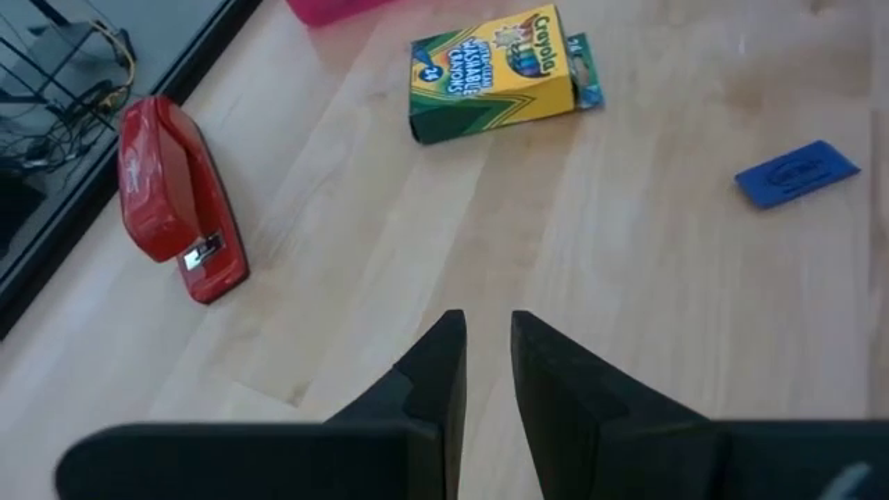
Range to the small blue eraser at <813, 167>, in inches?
8.3 in

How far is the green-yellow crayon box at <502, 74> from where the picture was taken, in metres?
0.268 m

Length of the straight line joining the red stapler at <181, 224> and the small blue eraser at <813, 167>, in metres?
0.325 m

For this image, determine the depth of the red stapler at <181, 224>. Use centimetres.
24.9 cm

